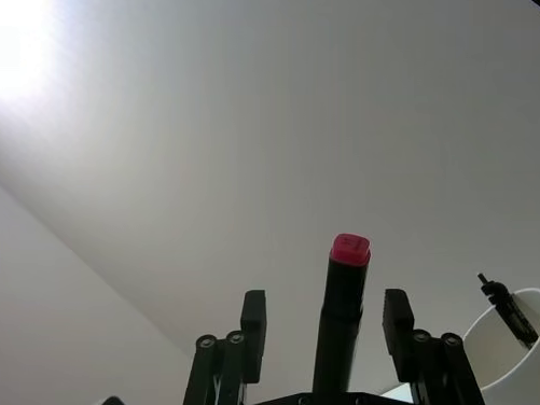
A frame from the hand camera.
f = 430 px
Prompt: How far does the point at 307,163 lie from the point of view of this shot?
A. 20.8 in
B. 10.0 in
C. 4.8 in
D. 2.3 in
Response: A

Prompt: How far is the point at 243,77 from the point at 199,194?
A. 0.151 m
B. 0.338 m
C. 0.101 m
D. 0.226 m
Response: D

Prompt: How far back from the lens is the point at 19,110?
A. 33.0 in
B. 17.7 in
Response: A

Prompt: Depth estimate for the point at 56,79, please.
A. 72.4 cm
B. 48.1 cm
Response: A

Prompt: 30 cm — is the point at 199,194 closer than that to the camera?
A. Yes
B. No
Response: B

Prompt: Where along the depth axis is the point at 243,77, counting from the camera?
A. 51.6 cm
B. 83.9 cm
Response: A

